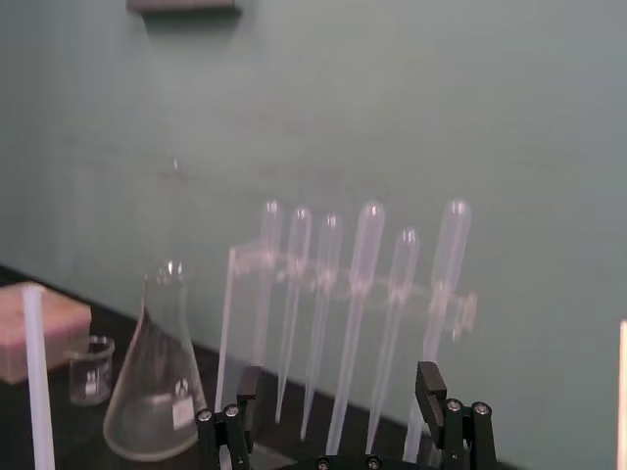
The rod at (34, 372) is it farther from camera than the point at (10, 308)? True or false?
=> false
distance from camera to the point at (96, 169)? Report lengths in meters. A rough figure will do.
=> 0.92 meters, roughly.
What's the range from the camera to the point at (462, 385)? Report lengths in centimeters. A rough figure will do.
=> It's 62 centimeters away.
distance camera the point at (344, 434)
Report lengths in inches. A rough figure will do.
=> Roughly 14 inches from the viewpoint.
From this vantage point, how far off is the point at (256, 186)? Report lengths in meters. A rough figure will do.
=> I'd estimate 0.74 meters.
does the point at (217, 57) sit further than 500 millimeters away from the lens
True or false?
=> true
